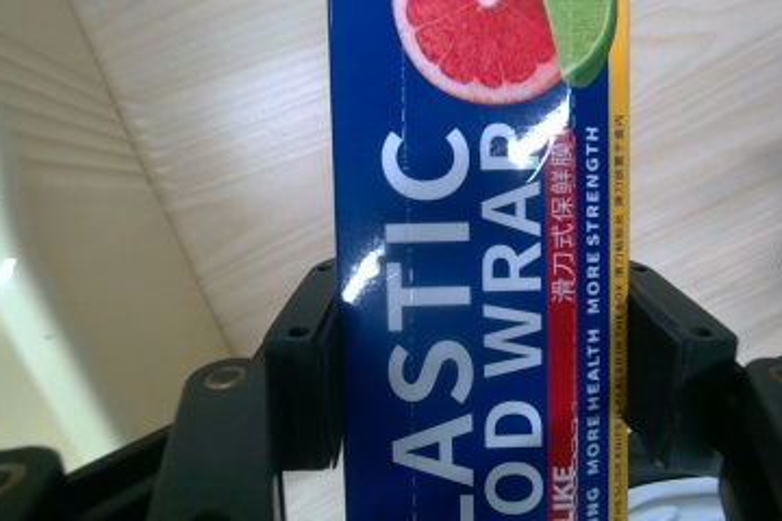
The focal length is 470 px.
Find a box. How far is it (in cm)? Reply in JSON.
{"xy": [478, 131], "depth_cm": 8.0}
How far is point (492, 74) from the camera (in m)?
0.08
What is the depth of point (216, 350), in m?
0.25
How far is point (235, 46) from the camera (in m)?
0.25
